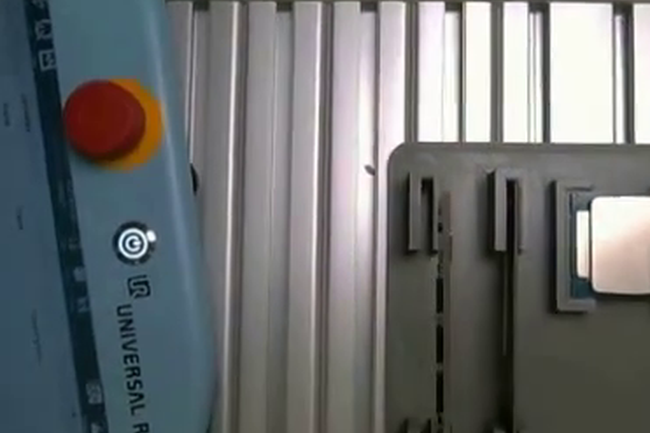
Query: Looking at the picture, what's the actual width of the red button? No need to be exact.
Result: roughly 29 mm
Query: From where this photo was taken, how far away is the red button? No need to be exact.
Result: roughly 262 mm
